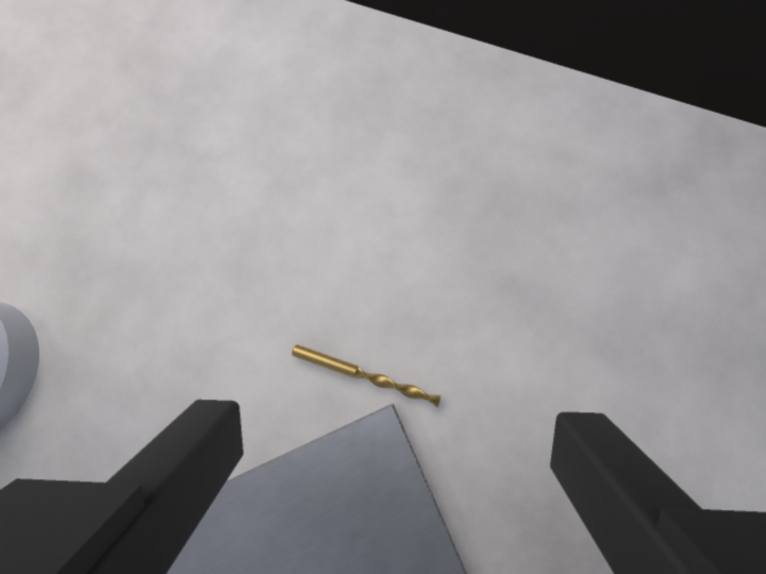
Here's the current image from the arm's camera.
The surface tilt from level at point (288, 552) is 0 deg.
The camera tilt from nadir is 14 deg.
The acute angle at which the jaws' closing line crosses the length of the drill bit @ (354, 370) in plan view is 17 deg.
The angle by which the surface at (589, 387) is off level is 0 deg.
